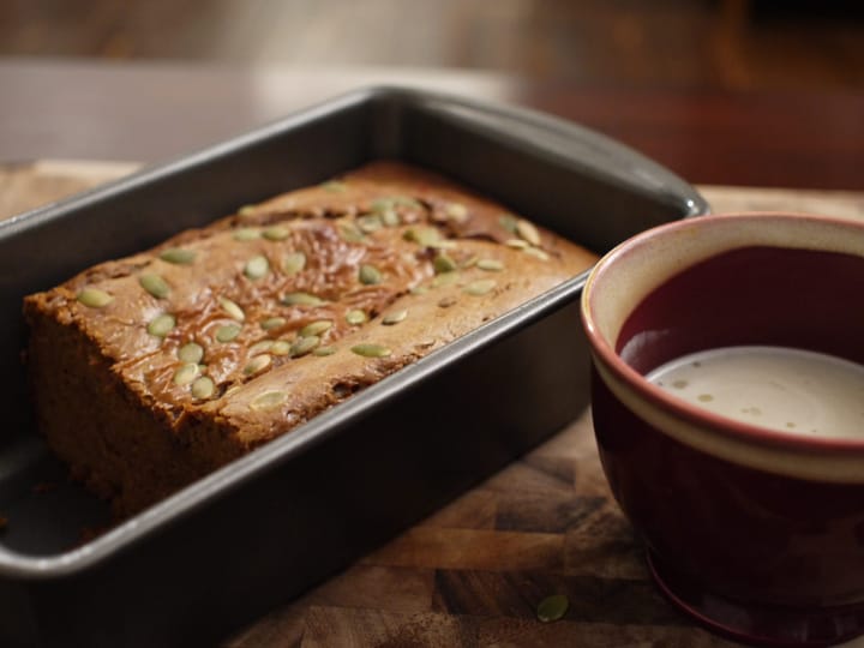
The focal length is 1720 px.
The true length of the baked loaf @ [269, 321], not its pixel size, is 17 cm.
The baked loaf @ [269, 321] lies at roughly 54 cm from the camera.
